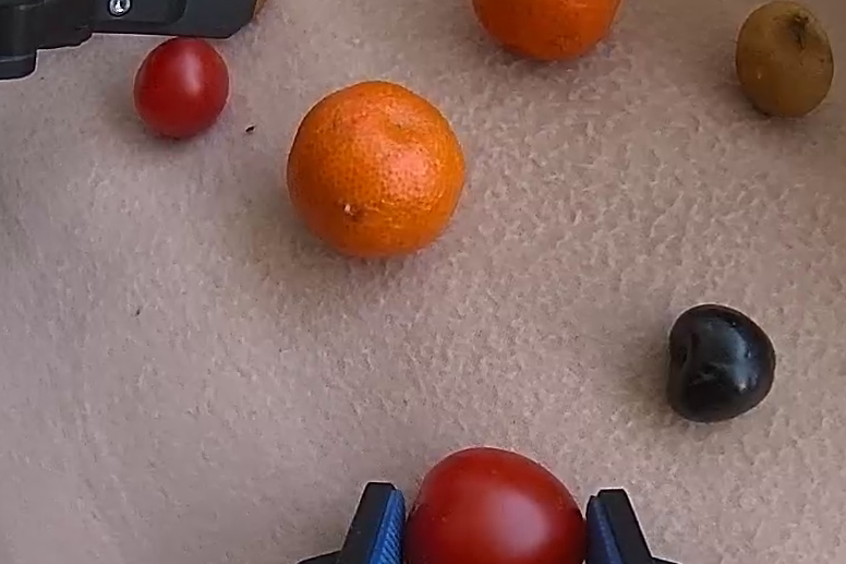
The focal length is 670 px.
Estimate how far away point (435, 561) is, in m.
0.113
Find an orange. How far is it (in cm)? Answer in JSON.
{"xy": [375, 162], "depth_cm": 12.1}
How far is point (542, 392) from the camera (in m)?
0.141
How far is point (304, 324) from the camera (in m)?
0.144
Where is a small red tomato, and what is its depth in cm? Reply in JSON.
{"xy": [496, 531], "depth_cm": 11.1}
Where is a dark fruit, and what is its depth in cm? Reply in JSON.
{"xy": [721, 354], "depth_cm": 12.6}
